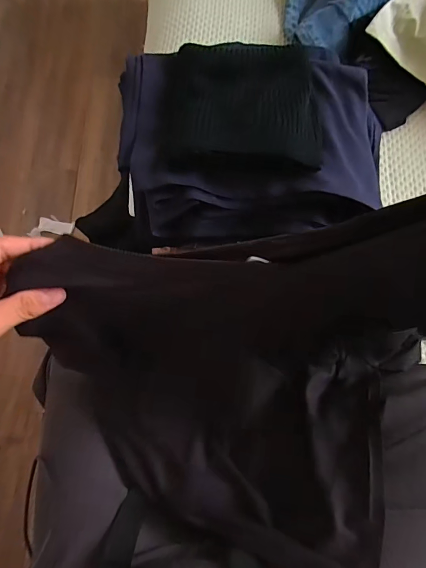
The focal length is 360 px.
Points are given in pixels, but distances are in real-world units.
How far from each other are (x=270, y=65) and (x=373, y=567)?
0.541 metres

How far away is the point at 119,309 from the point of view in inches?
17.10

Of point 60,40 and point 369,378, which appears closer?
point 369,378

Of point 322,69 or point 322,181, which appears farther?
point 322,69

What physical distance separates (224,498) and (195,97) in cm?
47.1

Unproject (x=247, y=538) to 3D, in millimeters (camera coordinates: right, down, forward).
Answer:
(37, 274, 392)

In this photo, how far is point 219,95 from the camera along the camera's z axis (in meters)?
0.423

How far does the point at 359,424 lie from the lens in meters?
0.416

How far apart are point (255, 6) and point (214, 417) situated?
31.31 inches

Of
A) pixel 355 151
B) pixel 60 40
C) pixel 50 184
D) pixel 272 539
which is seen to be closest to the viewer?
pixel 272 539

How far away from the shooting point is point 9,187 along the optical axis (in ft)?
3.782

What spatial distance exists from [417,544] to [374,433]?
10.7cm

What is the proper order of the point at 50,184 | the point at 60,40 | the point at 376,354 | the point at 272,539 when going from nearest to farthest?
the point at 272,539 < the point at 376,354 < the point at 50,184 < the point at 60,40

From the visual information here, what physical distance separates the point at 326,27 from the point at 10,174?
1007 mm

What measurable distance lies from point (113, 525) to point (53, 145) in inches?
45.75

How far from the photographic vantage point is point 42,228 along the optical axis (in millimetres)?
1107

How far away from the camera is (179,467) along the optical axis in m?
0.442

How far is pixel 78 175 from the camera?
46.33 inches

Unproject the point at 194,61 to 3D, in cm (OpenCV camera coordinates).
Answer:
(-2.2, -26.3, 42.9)

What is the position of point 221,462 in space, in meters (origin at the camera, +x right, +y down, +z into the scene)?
(0.010, 0.217, 0.443)

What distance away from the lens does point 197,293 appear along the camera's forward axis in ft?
1.523

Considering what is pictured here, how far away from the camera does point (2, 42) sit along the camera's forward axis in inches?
54.47

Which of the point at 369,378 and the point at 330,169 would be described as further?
the point at 369,378
